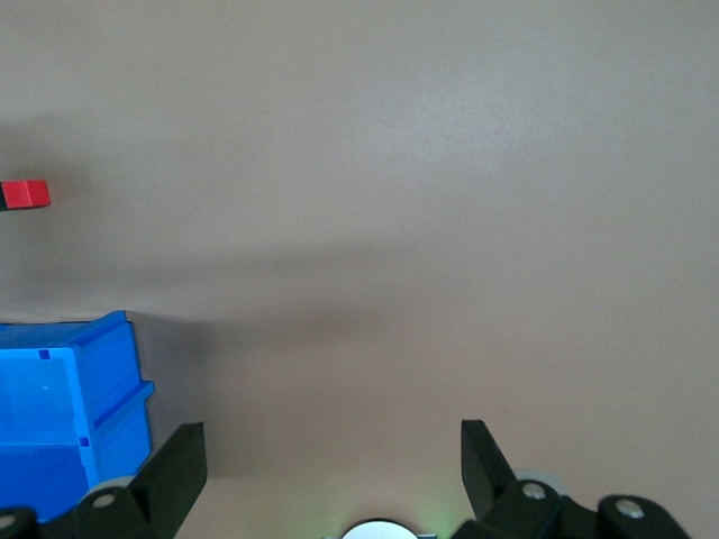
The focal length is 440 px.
Q: Guess how far the surface at (572, 496) is from the lens.
a) 15 cm
b) 31 cm
c) 66 cm
d) 7 cm
A: c
Q: I want to know how far the surface at (698, 311) is from the surface at (572, 496).
a) 347 cm
b) 159 cm
c) 33 cm
d) 72 cm
A: c
Q: Work out how far the surface at (633, 421) is from the surface at (648, 137).
a) 21 cm
b) 40 cm
c) 11 cm
d) 5 cm
A: b
Q: Estimate the distance from the camera to the surface at (522, 76).
a) 33 cm
b) 54 cm
A: b
Q: Distance, the surface at (184, 209) to the surface at (522, 76)?
a) 48 cm
b) 104 cm
A: a
Q: is the surface at (566, 102) further away than 100 cm from cam
a) No
b) Yes
A: a
Q: What's the camera depth reading for the surface at (633, 421)?
a) 63 cm
b) 30 cm
c) 15 cm
d) 131 cm
A: a
